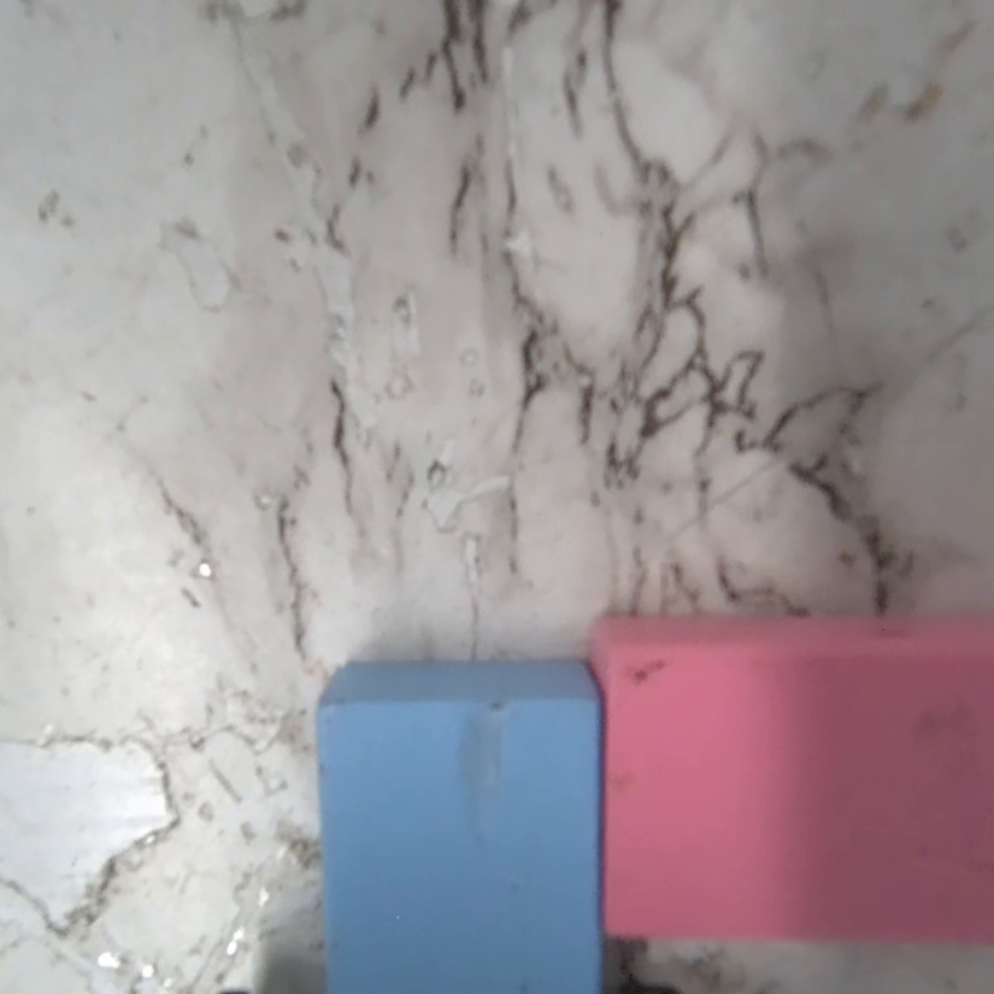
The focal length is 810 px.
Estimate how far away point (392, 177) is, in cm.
8.8
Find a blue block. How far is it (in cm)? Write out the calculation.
Position in the image: (460, 751)
Opposite edges: (327, 966), (601, 965)
Size in pixels = √((601 − 327)² + (966 − 965)²) = 274 px
Actual size ≈ 2.8 cm
Depth = focal length × actual size / size in pixels = 810 × 2.8 / 274 = 8.3 cm
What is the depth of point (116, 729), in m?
0.099
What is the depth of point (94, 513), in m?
0.096
